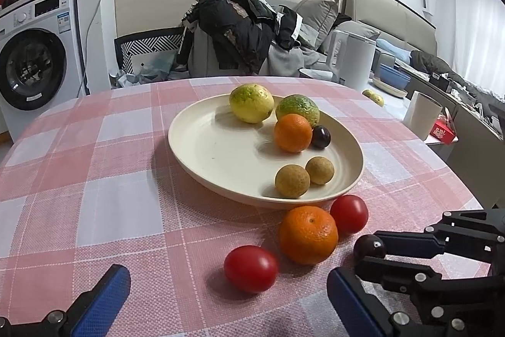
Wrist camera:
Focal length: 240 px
Reading the picture like a line of English text, which of the red tomato at x=250, y=268 or the white kettle at x=350, y=53 would you reach first?
A: the white kettle
B: the red tomato
B: the red tomato

Reading this image like a line of Arabic text, which would you reach first, the white kettle at x=350, y=53 or the red tomato at x=250, y=268?
A: the white kettle
B: the red tomato
A: the white kettle

